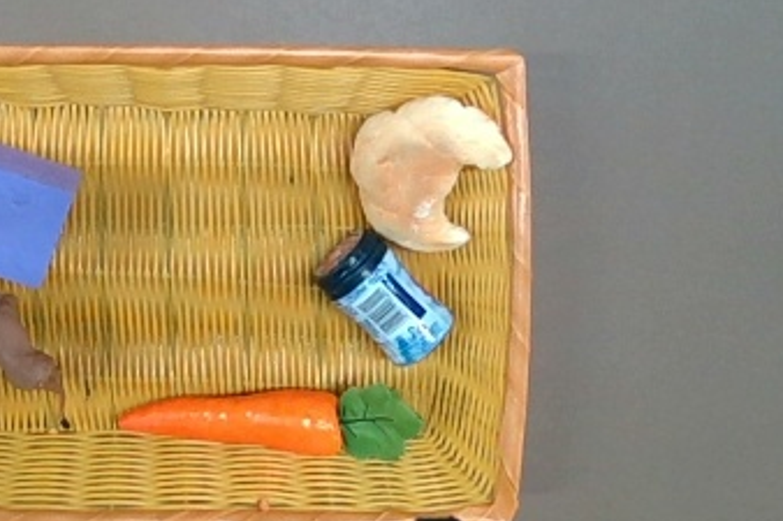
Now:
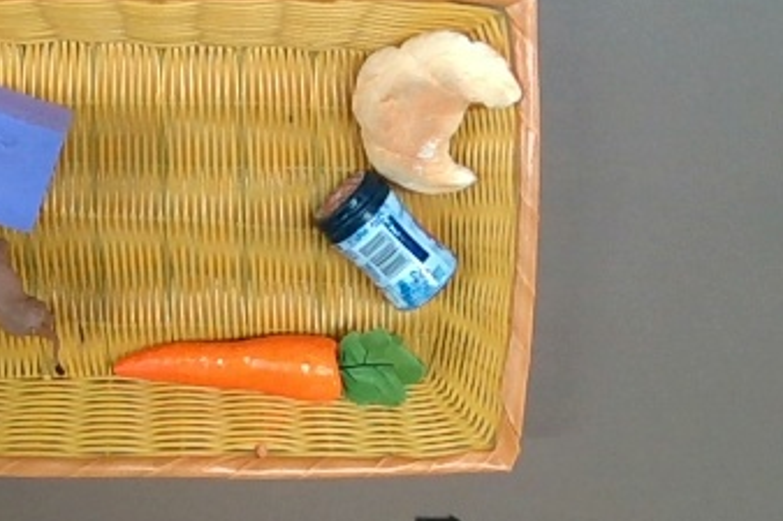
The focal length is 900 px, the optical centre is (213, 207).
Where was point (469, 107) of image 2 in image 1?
[462, 169]
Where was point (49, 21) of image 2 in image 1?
[60, 86]
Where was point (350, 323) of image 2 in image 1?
[350, 378]
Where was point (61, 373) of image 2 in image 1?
[67, 427]
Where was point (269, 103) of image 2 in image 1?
[271, 164]
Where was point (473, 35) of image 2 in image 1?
[465, 100]
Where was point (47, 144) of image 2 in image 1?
[57, 203]
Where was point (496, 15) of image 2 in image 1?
[487, 81]
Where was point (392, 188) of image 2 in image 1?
[390, 247]
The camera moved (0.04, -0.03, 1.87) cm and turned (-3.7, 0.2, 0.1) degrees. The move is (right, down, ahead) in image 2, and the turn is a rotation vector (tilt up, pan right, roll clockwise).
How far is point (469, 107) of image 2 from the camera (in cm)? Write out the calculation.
Same point in image 1: (462, 169)
Lens distortion: small
Corrected for the turn = (462, 169) rotated by (3.7, -0.2, -0.1) degrees = (460, 110)
Shift in x = 460 - 469 = -9 px, too small to triangulate
Depth ≈ 50.5 cm
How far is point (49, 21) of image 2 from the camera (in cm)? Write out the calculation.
Same point in image 1: (60, 86)
Lens distortion: small
Corrected for the turn = (60, 86) rotated by (3.7, -0.2, -0.1) degrees = (55, 26)
Shift in x = 55 - 49 = 6 px, too small to triangulate
Depth ≈ 50.8 cm
